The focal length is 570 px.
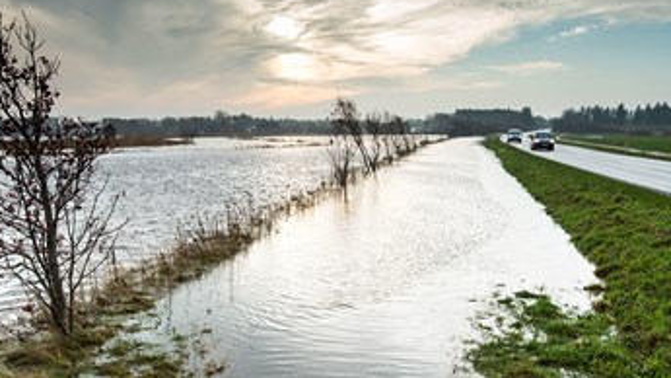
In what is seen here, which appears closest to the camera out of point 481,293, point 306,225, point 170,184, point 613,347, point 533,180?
point 613,347

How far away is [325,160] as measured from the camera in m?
67.2

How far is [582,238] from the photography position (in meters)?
15.6

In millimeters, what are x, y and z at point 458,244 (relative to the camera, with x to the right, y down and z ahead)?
(3533, 1616, 16188)

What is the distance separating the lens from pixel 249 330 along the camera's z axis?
945 centimetres

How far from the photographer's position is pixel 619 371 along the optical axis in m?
6.86

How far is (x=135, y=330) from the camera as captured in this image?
375 inches

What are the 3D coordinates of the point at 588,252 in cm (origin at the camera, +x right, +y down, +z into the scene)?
(644, 163, 1424)

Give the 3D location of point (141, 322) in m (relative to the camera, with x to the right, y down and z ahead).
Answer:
(-3.42, 2.37, 9.98)

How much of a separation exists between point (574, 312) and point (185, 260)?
9371 millimetres

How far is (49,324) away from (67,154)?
9.22 ft

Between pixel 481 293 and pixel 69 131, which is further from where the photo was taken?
pixel 481 293

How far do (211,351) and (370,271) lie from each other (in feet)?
18.2

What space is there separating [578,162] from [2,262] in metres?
36.5

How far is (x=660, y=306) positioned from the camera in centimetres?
891

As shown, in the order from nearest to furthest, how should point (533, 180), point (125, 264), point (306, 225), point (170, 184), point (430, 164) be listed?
point (125, 264)
point (306, 225)
point (533, 180)
point (170, 184)
point (430, 164)

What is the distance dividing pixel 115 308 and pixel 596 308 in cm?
884

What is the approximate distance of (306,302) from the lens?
11.0m

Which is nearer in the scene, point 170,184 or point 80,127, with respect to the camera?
point 80,127

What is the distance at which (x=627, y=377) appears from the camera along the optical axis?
6728 millimetres

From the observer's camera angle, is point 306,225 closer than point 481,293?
No

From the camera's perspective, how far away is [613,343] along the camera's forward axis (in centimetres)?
789

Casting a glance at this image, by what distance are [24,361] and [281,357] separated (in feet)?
11.9
